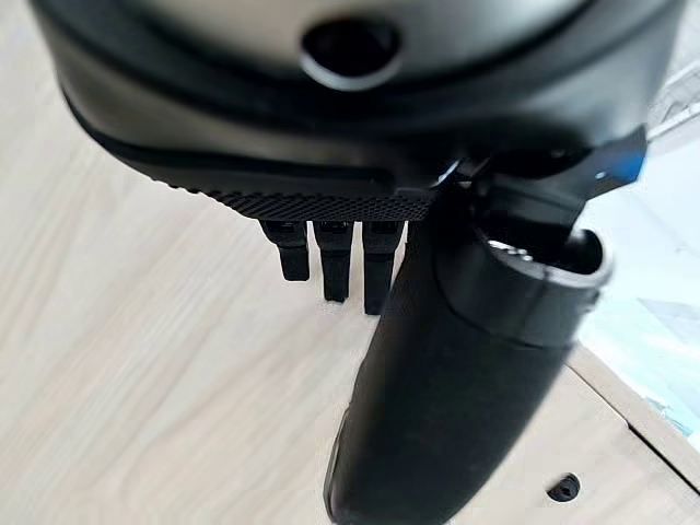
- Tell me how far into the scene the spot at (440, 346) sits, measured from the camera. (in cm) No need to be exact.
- 7 centimeters
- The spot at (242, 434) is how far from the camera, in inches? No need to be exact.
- 10 inches
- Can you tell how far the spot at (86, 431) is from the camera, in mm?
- 256 millimeters
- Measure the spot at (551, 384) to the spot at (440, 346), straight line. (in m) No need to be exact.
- 0.03 meters
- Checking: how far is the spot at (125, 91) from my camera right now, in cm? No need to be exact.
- 5 centimeters
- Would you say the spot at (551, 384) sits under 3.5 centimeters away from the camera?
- No
